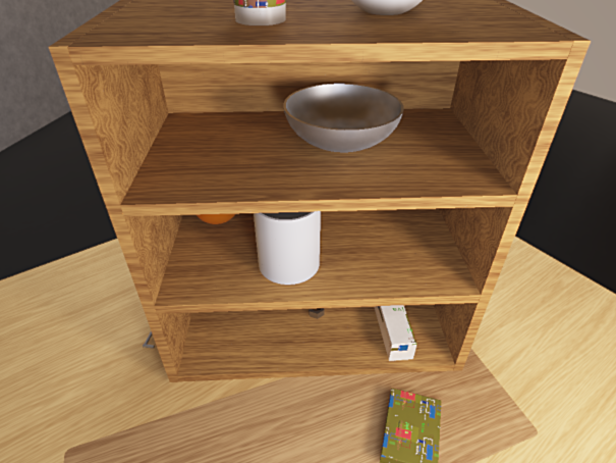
At what distance from the camera does the mug near (288, 245) appear?
1: 36 inches 2: 21 inches
2
At what distance from the camera does the box near (411, 433) appear?
1: 11 inches 2: 22 inches
2
At what distance from the camera does the bowl near (343, 114) appear?
1: 42 inches 2: 24 inches
2
At what distance from the camera does the spot at (392, 1) appear?
1: 16 inches 2: 149 inches 3: 34 inches 4: 71 inches
1
At what distance from the camera does the spot at (28, 440) appear?
1: 47 inches 2: 68 inches 3: 33 inches 4: 23 inches
4
At what distance from the camera does the spot at (468, 291) appear?
1: 12 inches 2: 22 inches
2
I want to know how far the spot at (272, 312) is from the camera.
1: 60 inches 2: 29 inches
2
Quick check: how far is the bowl near (343, 114) from the box near (411, 433)?
1: 8 inches 2: 18 inches 3: 12 inches
2
